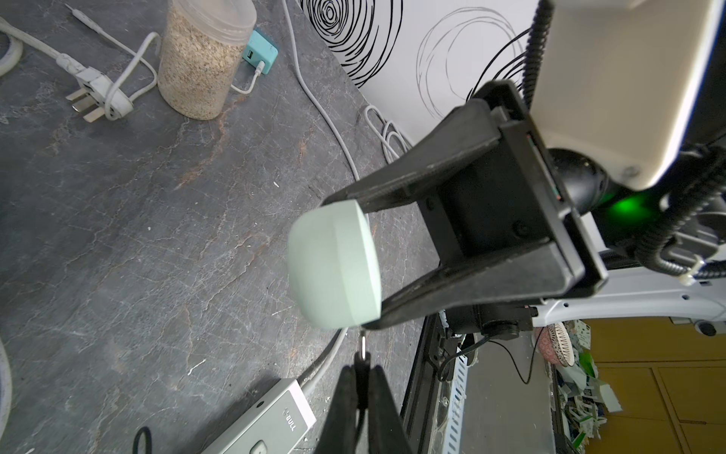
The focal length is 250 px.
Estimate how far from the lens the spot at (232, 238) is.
The depth is 27.7 cm.
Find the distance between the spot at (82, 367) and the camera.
It's 18.0 cm away.
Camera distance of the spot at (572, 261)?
It's roughly 10.1 cm from the lens.
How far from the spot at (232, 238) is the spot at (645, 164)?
Close to 30.7 cm.
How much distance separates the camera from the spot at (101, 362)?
About 18.6 cm.
